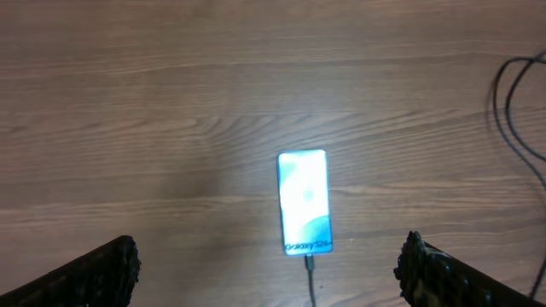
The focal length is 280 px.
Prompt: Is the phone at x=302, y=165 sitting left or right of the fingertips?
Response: right

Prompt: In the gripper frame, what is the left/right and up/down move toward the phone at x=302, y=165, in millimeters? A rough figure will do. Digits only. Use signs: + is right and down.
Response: (45, 135)

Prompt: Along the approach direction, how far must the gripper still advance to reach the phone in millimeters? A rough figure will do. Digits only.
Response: 312

